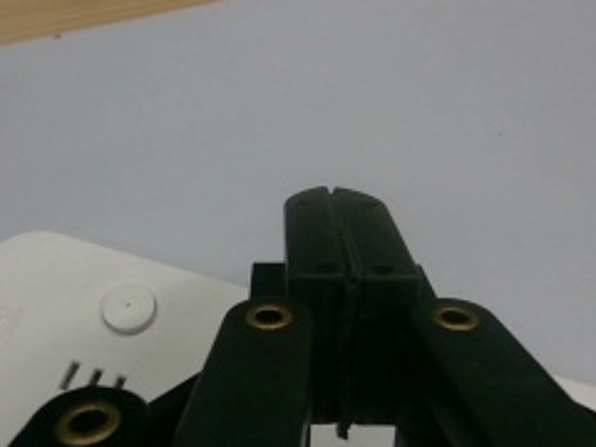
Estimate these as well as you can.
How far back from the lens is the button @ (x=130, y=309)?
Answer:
147 mm
